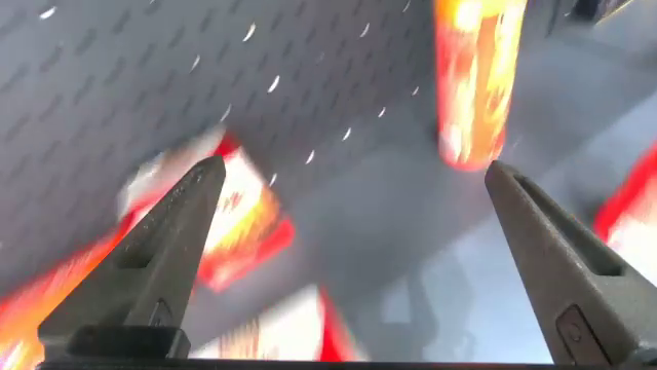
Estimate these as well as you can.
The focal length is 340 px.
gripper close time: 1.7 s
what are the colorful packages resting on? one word shelf
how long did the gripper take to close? 1.7 s
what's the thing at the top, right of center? blurry orange and red upright package
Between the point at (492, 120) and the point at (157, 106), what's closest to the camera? point at (157, 106)
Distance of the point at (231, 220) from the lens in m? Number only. 0.309
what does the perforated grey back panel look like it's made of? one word metal
